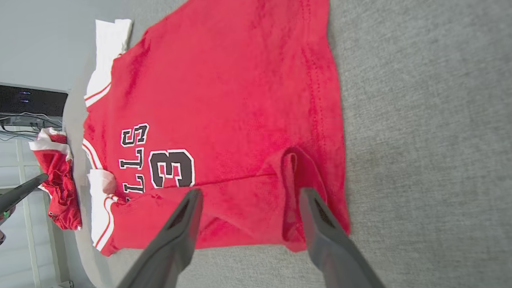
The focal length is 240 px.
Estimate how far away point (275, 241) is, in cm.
15.4
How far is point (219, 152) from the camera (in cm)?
19.7
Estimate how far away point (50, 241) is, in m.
1.933
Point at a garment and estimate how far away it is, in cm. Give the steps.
Position in the image: (51, 148)
Edges: (45, 129), (68, 229)
Apparent size = √((68 − 45)² + (229 − 129)²) = 103 px
Real size ≈ 23.3 cm
Depth = focal length × real size / apparent size = 240 × 23.3 / 103 = 54.3 cm
